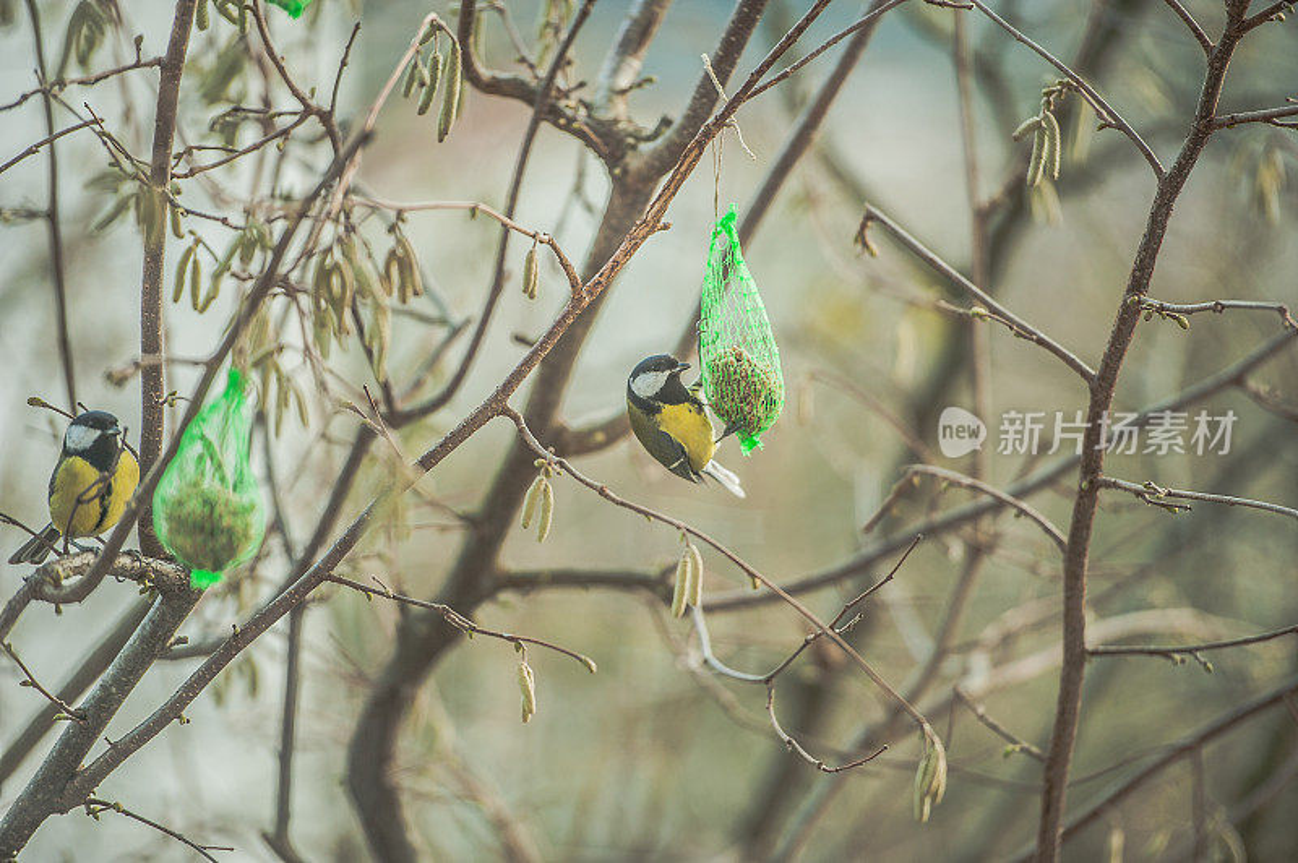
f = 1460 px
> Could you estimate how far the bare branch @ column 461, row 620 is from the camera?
957 millimeters.
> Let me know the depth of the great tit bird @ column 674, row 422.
1008 millimeters.
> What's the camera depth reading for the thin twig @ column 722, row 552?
994 millimeters.
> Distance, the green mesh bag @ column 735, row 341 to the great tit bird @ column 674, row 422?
87 millimeters.
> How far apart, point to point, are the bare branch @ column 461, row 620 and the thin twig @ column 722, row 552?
182 millimeters.
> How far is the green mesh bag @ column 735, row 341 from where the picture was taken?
1053 millimeters.
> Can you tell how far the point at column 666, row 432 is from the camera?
1009 millimeters.
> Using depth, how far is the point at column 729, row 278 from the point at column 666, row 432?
124 millimeters.
